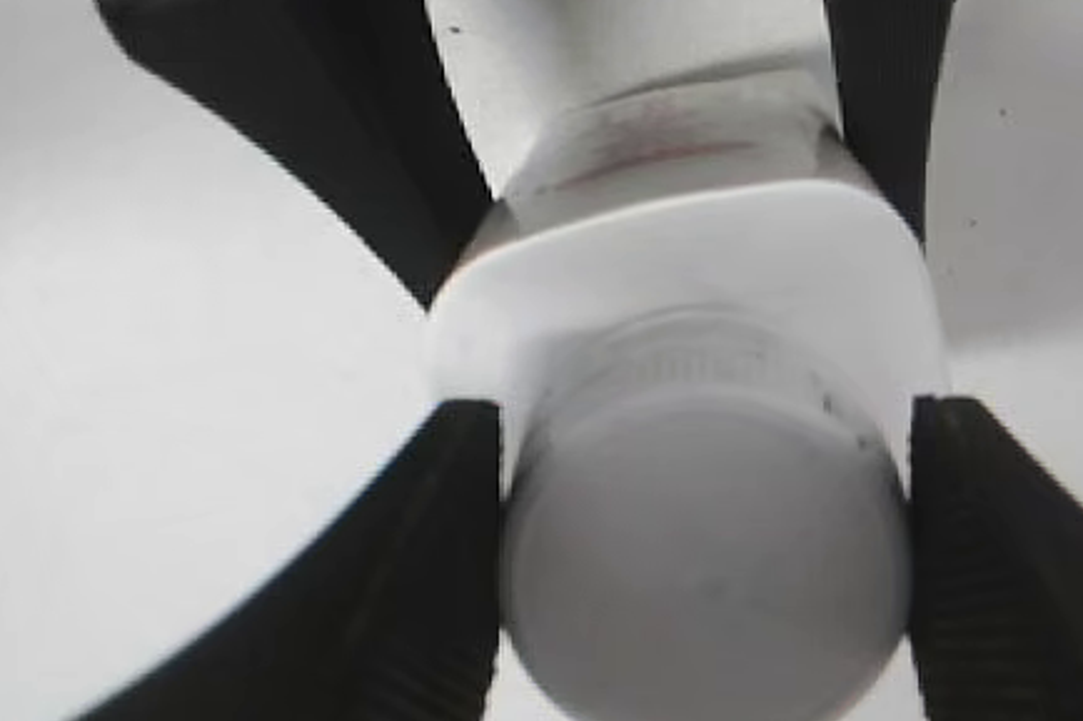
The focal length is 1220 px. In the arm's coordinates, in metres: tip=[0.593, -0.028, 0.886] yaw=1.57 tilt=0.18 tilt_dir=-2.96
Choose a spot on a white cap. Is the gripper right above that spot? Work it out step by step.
White cap: at (704, 590)
Going straight down, the gripper lands at: (710, 493)
Gap right in the picture ≈ 0.000 m
Gap up in the picture ≈ -0.003 m
Picture right, in the arm's axes = (cos(yaw), sin(yaw)) = (cos(1.57), sin(1.57)) = (0.001, 1.000)
Picture up, in the arm's axes = (-sin(yaw), cos(yaw)) = (-1.000, 0.001)
Move = gap right · picture right + gap up · picture up = 0.000 · (0.001, 1.000) + (-0.003) · (-1.000, 0.001) = (0.003, 0.000) m
Goal = tip + move = (0.593, -0.028) + (0.003, 0.000) = (0.596, -0.028) m
Length of the move = √(0.003² + 0.000²) = 0.003 m
Lined up (within 0.02 m)? 0.003 < 0.02, so yes
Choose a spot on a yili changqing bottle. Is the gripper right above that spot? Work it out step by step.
Yili changqing bottle: at (694, 265)
Going straight down, the gripper lands at: (710, 493)
Gap right in the picture ≈ -0.001 m
Gap up in the picture ≈ 0.020 m
Picture right, in the arm's axes = (cos(yaw), sin(yaw)) = (cos(1.57), sin(1.57)) = (0.001, 1.000)
Picture up, in the arm's axes = (-sin(yaw), cos(yaw)) = (-1.000, 0.001)
Move = gap right · picture right + gap up · picture up = -0.001 · (0.001, 1.000) + 0.020 · (-1.000, 0.001) = (-0.020, -0.001) m
Goal = tip + move = (0.593, -0.028) + (-0.020, -0.001) = (0.573, -0.029) m
Length of the move = √((-0.020)² + (-0.001)²) = 0.02002 m
Lined up (within 0.02 m)? 0.02002 ≥ 0.02, so no
